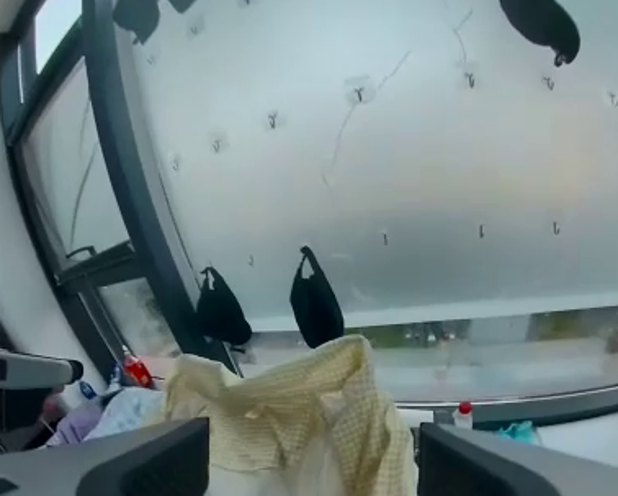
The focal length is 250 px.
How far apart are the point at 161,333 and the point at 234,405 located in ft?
2.567

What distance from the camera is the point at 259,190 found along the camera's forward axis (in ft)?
1.972

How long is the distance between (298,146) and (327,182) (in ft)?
0.334

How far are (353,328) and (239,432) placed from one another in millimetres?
443

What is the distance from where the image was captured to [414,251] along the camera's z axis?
0.535 metres

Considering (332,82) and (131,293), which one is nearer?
(332,82)

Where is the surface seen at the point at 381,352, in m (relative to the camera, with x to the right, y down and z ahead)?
(0.212, 0.294, 0.645)

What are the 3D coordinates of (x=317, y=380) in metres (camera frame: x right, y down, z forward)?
(0.010, 0.144, 0.243)

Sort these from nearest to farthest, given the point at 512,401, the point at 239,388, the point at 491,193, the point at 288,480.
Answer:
the point at 288,480 < the point at 239,388 < the point at 491,193 < the point at 512,401

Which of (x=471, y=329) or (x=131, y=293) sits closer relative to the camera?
(x=471, y=329)

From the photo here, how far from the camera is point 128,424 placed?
30.6cm

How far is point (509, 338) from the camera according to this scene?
52.4 centimetres

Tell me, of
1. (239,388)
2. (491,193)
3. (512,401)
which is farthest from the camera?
(512,401)

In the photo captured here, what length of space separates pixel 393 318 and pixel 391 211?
0.267m

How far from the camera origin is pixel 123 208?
62.2 centimetres

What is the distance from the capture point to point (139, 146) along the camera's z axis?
0.624 meters

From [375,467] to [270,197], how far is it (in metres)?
0.560

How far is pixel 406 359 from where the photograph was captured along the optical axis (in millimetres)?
636

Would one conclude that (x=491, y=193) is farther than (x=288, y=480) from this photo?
Yes

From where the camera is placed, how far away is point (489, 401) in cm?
56.9

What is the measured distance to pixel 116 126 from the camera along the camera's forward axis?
56.0 cm

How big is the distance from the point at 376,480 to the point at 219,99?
746 millimetres

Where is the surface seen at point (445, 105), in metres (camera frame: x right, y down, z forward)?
(0.261, -0.290, 0.436)
